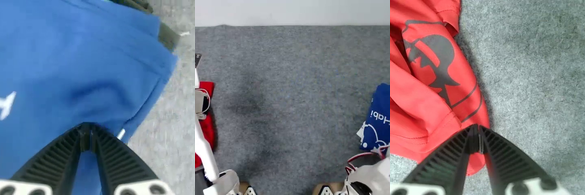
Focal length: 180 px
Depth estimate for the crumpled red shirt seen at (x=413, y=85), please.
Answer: 18.5 cm
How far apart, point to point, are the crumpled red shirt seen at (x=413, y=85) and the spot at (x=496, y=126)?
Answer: 11.3 cm
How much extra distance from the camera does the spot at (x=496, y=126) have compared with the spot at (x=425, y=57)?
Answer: 4.7 cm
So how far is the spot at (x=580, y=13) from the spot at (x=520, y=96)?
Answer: 11.4 cm
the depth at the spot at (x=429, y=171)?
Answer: 8.6 cm
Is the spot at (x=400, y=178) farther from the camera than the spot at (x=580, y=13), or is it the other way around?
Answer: the spot at (x=400, y=178)
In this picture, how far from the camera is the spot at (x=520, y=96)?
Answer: 22.8 cm
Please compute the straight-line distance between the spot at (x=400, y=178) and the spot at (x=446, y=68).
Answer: 18.0 cm
